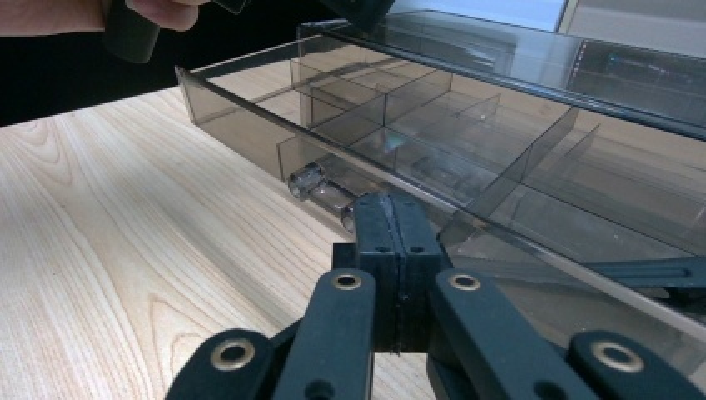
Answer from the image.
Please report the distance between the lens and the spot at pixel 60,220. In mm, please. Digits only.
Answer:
226
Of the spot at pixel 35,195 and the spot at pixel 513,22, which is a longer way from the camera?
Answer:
spot at pixel 513,22
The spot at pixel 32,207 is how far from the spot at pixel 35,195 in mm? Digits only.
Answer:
14
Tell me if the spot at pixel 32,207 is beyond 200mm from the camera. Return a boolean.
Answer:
True
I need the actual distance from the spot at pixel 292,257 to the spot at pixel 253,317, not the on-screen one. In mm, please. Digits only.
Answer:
43
